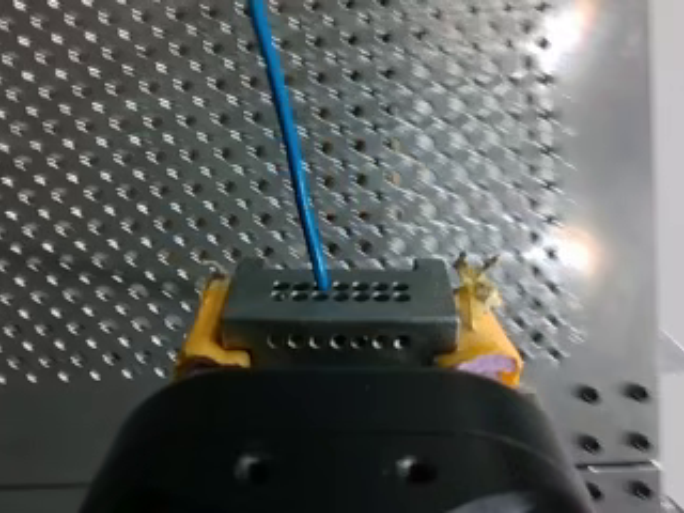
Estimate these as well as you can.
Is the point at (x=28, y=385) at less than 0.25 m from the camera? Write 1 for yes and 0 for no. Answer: 0
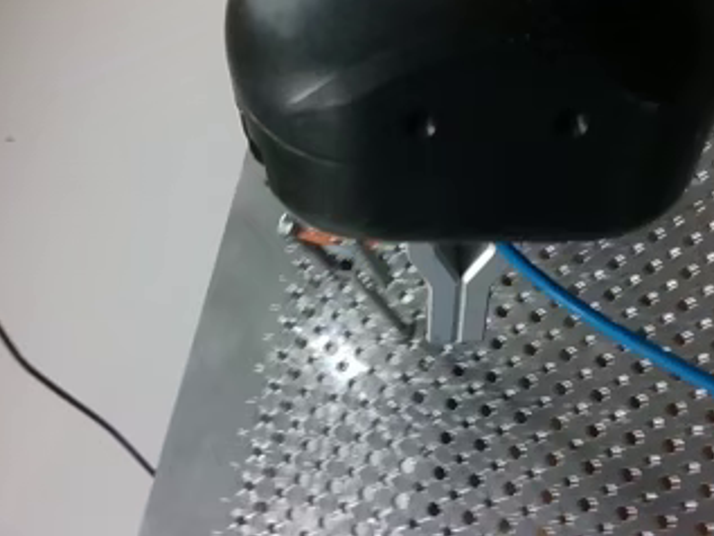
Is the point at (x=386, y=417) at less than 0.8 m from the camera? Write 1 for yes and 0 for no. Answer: 1
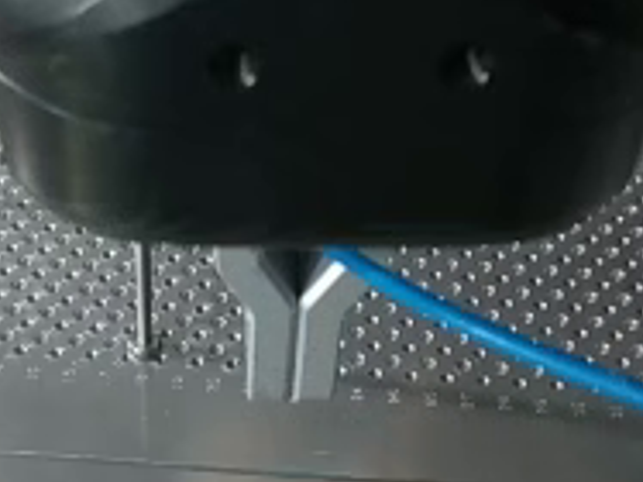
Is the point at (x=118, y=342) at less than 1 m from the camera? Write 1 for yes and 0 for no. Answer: 1
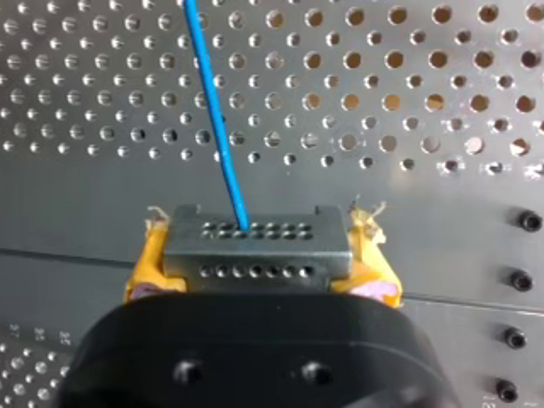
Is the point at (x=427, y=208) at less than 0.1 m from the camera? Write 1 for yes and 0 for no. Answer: 0
